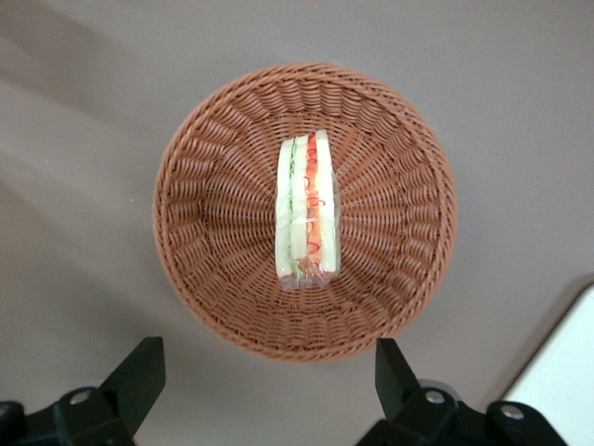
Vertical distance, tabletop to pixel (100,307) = 0 centimeters
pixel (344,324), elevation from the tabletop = 3 centimeters
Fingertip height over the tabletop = 25 centimeters
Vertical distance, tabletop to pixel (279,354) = 6 centimeters
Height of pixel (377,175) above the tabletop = 2 centimeters
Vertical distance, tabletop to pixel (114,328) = 0 centimeters
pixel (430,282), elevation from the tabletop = 6 centimeters
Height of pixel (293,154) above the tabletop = 6 centimeters
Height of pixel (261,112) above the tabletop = 2 centimeters
